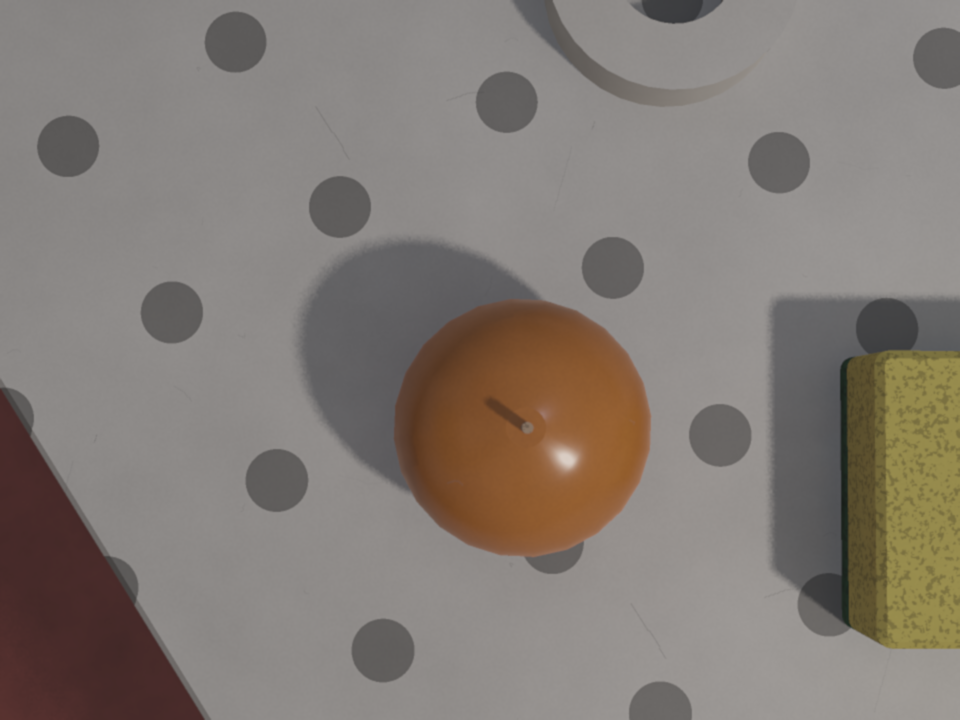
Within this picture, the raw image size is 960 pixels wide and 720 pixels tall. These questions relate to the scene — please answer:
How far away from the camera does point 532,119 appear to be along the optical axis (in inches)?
14.29

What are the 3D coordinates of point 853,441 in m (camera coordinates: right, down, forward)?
(0.097, 0.021, 0.345)

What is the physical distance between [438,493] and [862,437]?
11.0 cm

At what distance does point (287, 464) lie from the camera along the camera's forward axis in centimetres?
35.9

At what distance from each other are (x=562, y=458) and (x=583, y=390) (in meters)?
0.016

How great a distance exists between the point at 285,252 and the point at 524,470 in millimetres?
102

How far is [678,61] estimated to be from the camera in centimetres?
34.5

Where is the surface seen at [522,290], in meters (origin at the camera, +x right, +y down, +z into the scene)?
(0.012, -0.019, 0.361)

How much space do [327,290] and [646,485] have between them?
10.1cm

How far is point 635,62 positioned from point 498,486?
0.391 feet

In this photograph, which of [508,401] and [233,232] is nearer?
[508,401]

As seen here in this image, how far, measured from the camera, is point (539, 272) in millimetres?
361

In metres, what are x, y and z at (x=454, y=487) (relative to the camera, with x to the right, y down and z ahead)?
(-0.006, 0.029, 0.307)

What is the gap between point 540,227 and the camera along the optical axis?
1.187 feet

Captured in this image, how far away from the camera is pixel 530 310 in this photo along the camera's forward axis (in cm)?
31.7

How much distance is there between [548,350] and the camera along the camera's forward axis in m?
0.306

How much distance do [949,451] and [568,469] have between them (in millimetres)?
97

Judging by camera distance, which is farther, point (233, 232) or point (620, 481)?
point (233, 232)

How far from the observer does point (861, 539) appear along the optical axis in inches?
13.30

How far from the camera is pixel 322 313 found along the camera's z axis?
0.361 meters
